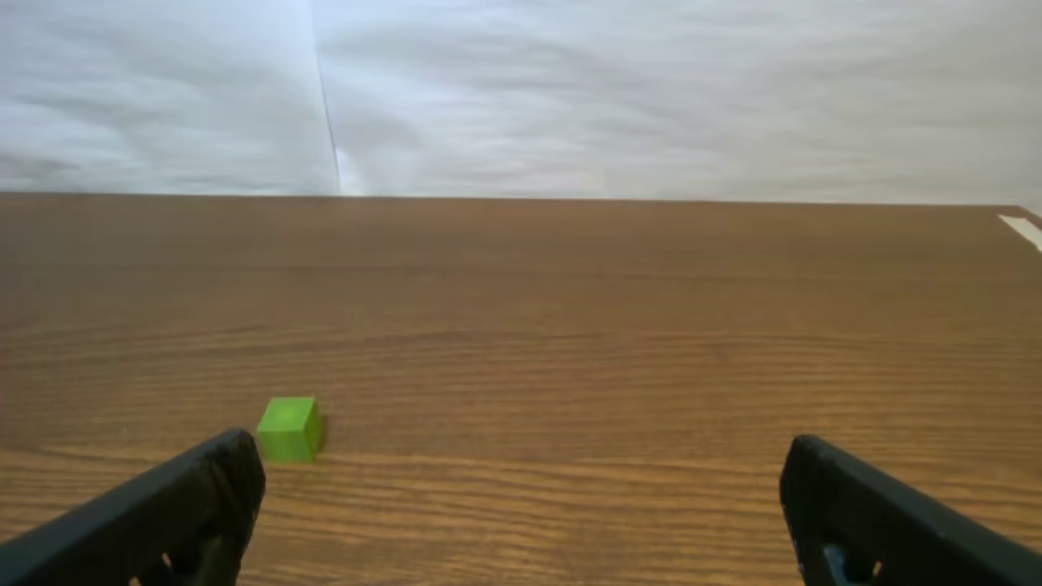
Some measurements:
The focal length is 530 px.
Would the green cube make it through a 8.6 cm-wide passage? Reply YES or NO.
YES
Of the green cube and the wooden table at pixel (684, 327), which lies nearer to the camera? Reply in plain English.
In the depth comparison of the green cube and the wooden table, the closer one is the green cube.
